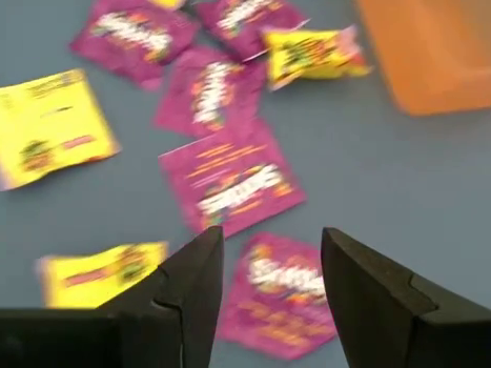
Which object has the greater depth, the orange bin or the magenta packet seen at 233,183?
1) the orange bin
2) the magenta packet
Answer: 1) the orange bin
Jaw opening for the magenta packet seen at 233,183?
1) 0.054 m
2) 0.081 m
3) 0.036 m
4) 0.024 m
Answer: 2) 0.081 m
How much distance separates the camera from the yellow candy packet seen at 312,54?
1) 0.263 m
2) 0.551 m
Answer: 1) 0.263 m
